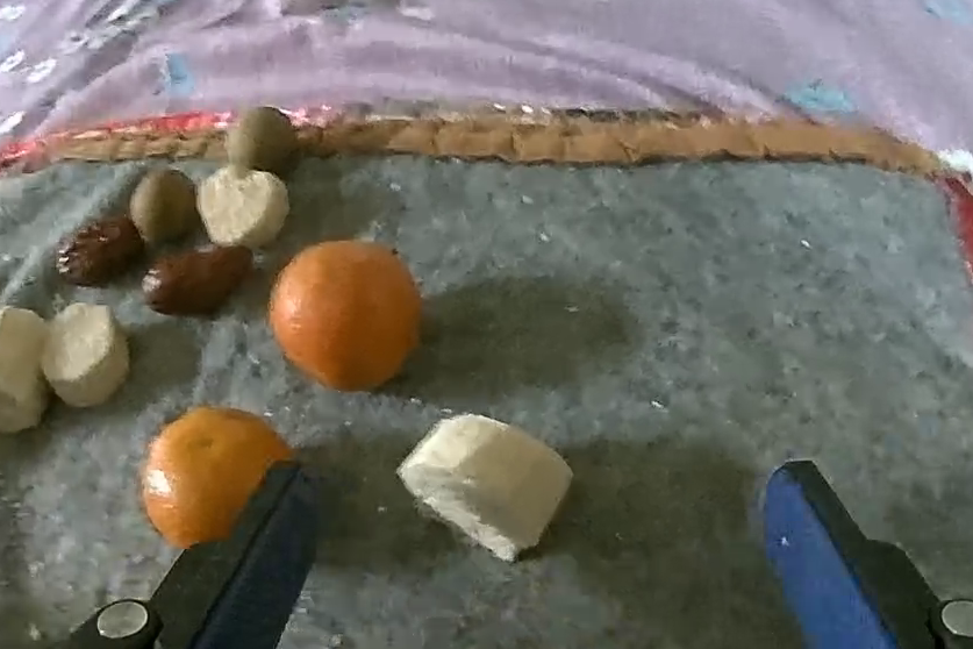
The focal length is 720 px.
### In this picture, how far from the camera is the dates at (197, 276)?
17.9 centimeters

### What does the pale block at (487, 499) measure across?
2.8 centimeters

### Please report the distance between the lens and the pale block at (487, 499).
12.3 centimeters

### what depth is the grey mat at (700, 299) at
16.8 centimeters

